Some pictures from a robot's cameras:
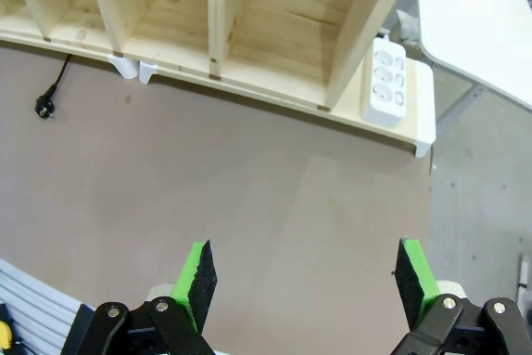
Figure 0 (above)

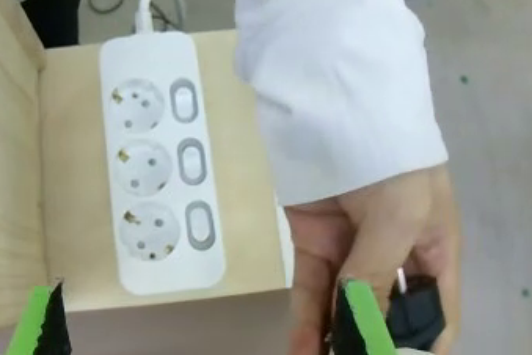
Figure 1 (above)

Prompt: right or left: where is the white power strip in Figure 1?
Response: left

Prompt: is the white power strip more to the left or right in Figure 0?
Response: right

